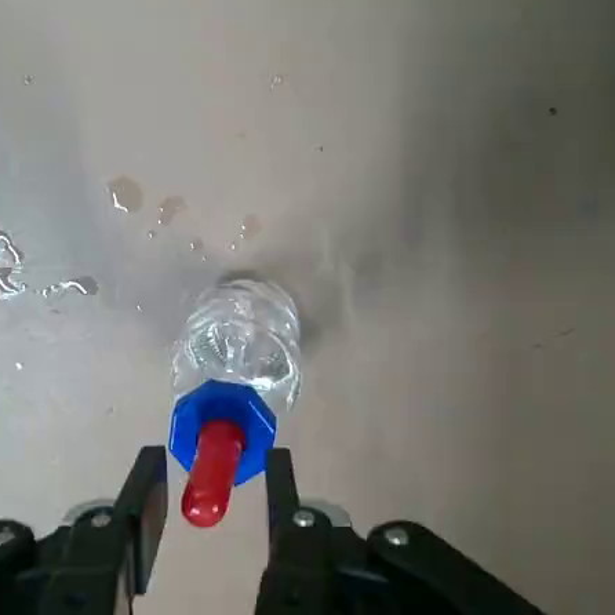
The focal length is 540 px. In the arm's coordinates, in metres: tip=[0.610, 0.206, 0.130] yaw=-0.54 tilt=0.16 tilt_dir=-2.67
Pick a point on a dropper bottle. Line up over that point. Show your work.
Dropper bottle: pixel (239, 339)
Going straight down, the gripper lands at: (217, 473)
Offset right in the picture ~ 0.000 m
Offset up in the picture ~ 0.019 m
Picture right, in the arm's axes = (cos(yaw), sin(yaw)) = (cos(-0.54), sin(-0.54)) = (0.858, -0.514)
Picture up, in the arm's axes = (-sin(yaw), cos(yaw)) = (0.514, 0.858)
Move = offset right * picture right + offset up * picture up = 0.000 * (0.858, -0.514) + 0.019 * (0.514, 0.858) = (0.010, 0.016) m
Target = tip + move = (0.610, 0.206) + (0.010, 0.016) = (0.620, 0.222) m
Length of the move = sqrt(0.010**2 + 0.016**2) = 0.019 m
Lined up already (within 0.02 m)? 0.019 < 0.02, so yes
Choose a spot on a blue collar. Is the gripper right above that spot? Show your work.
Blue collar: pixel (254, 418)
Going straight down, the gripper lands at: (217, 473)
Offset right in the picture ~ 0.009 m
Offset up in the picture ~ 0.008 m
Picture right, in the arm's axes = (cos(yaw), sin(yaw)) = (cos(-0.54), sin(-0.54)) = (0.858, -0.514)
Picture up, in the arm's axes = (-sin(yaw), cos(yaw)) = (0.514, 0.858)
Move = offset right * picture right + offset up * picture up = 0.009 * (0.858, -0.514) + 0.008 * (0.514, 0.858) = (0.012, 0.002) m
Target = tip + move = (0.610, 0.206) + (0.012, 0.002) = (0.622, 0.208) m
Length of the move = sqrt(0.012**2 + 0.002**2) = 0.012 m
Lined up (within 0.02 m)? 0.012 < 0.02, so yes
